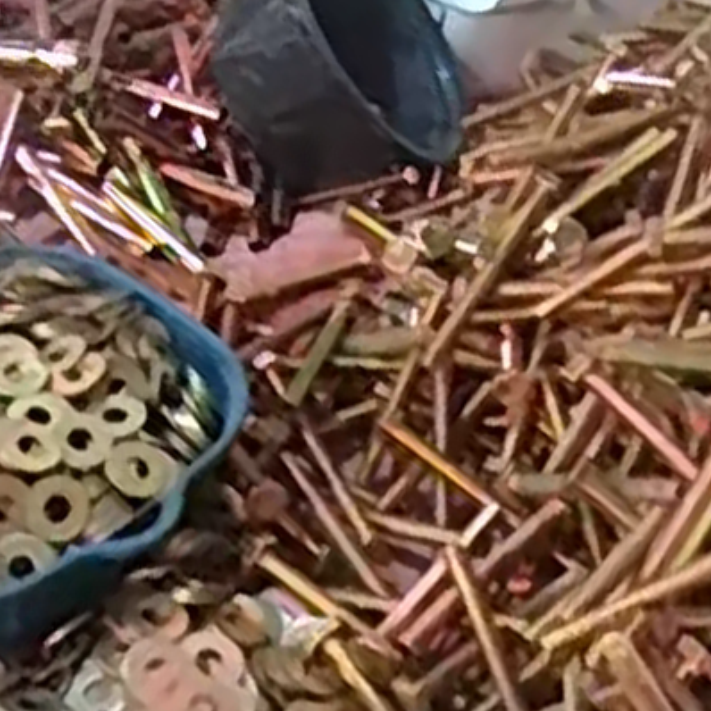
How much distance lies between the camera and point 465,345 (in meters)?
0.643

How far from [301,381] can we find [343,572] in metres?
0.085

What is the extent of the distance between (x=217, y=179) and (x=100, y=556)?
0.334 meters

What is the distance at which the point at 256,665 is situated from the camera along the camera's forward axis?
54.5cm

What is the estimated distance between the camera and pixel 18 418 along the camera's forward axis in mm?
566

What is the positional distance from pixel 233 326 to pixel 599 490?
0.738 feet

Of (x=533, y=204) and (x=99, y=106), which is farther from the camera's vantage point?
(x=99, y=106)

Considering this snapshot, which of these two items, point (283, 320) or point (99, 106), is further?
point (99, 106)

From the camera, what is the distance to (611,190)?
2.094 feet

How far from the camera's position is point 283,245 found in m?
0.786

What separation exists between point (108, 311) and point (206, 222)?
18.0 centimetres

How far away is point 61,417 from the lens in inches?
22.37

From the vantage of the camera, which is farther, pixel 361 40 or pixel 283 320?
pixel 361 40

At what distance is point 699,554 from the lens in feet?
1.672

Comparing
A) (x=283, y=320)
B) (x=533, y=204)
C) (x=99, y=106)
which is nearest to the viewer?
(x=533, y=204)

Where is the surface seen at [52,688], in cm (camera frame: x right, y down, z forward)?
(-11.2, 12.2, 53.4)

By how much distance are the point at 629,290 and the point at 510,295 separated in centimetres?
5.5

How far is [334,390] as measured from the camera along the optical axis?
2.292ft

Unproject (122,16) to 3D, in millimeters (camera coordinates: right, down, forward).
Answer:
(-141, -204, 841)

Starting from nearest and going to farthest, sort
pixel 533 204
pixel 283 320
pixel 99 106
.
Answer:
pixel 533 204
pixel 283 320
pixel 99 106

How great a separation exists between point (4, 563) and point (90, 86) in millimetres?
359

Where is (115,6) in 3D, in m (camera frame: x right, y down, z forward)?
(-0.146, -0.212, 0.845)

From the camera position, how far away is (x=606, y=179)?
63.8 centimetres
